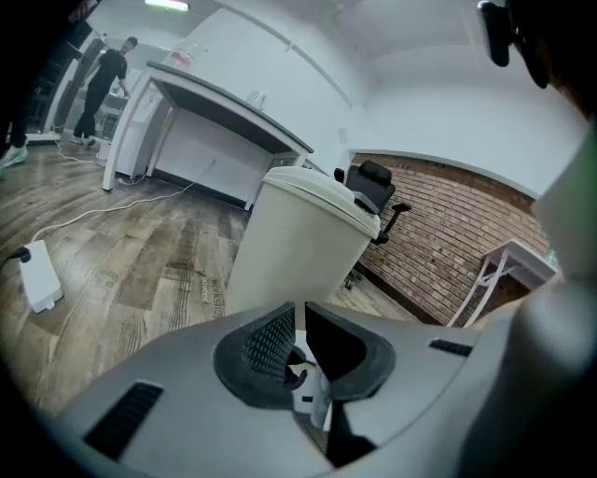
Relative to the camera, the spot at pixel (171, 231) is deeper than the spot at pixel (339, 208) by 13 inches.
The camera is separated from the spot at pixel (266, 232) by 8 inches.
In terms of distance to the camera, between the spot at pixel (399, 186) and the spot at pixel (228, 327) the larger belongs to the spot at pixel (399, 186).
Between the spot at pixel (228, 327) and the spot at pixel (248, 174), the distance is 65 inches.
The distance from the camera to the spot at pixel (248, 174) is 58 inches.
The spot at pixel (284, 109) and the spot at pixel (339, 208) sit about 71 inches from each other.
